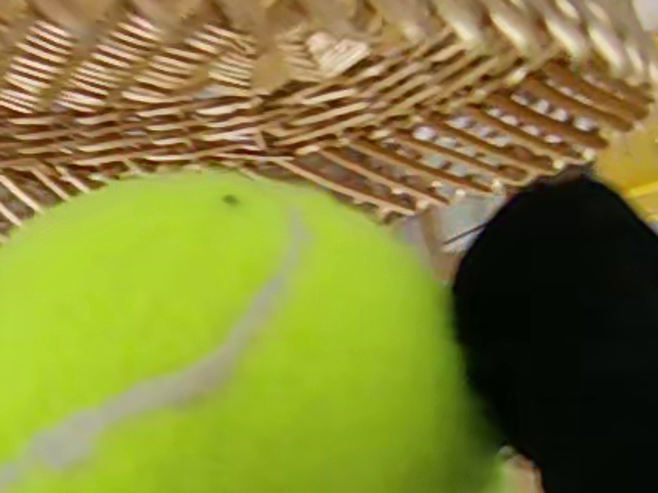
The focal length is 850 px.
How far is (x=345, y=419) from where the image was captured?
0.078 m

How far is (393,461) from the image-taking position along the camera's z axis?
0.080 meters

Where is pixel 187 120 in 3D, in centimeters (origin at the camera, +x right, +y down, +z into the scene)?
(-5.8, -5.2, 35.8)

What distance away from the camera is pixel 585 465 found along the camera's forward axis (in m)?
0.074

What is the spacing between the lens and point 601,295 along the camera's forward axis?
0.275 ft

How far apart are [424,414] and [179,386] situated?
0.023 meters

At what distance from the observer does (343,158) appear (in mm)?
366

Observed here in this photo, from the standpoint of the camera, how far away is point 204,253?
0.267ft

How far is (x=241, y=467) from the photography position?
0.243ft

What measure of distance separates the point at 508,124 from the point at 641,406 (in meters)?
0.257

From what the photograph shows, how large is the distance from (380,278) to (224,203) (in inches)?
0.66

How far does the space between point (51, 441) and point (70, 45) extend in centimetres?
8.8

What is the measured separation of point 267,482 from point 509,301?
1.16 inches

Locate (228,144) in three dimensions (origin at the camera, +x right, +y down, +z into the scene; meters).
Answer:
(-0.043, -0.042, 0.368)

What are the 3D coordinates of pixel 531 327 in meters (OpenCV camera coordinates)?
(0.017, 0.008, 0.085)

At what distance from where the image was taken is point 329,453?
3.03 inches

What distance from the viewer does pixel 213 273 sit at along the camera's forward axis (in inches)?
3.15
